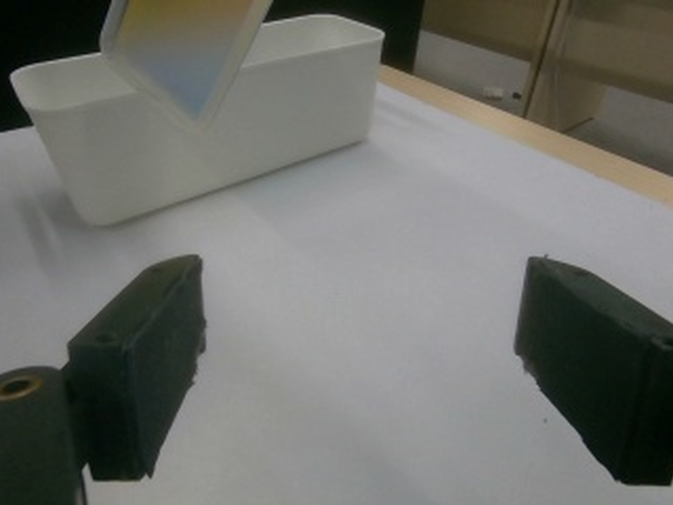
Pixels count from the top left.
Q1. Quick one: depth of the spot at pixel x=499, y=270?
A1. 301 mm

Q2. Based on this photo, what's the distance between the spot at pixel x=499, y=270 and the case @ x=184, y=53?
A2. 225 mm

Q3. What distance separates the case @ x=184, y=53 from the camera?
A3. 214 mm

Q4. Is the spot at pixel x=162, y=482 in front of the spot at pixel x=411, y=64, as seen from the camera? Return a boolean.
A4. true

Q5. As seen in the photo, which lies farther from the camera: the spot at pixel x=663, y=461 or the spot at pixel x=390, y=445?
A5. the spot at pixel x=390, y=445

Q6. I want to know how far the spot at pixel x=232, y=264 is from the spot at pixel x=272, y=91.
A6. 134 mm

